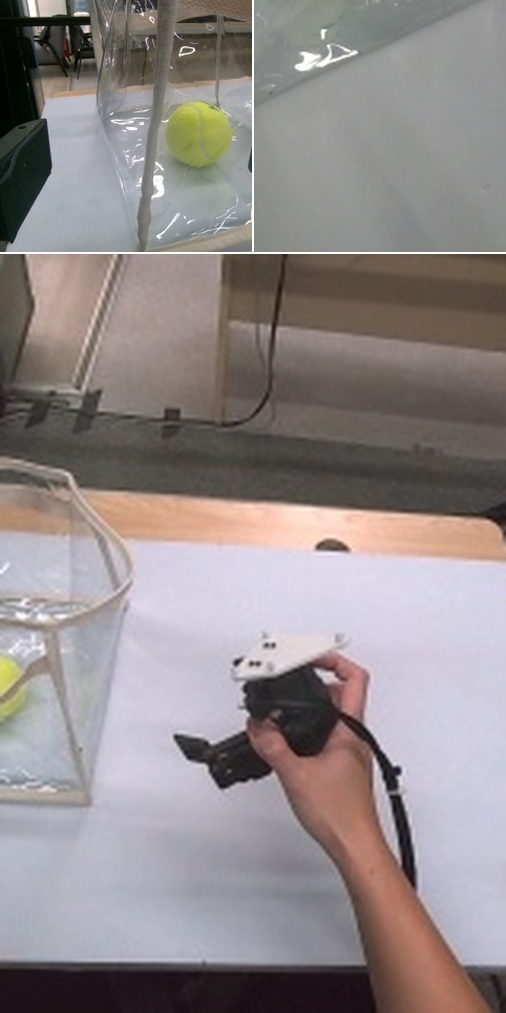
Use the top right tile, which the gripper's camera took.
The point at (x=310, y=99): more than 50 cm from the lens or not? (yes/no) No
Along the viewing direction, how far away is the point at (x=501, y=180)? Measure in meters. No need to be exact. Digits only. 0.21
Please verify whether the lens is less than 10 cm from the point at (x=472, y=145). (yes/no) No
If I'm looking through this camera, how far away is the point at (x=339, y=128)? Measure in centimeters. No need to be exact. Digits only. 22
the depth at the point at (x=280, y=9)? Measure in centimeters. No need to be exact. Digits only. 27
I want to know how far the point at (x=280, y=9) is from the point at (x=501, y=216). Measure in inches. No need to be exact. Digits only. 8
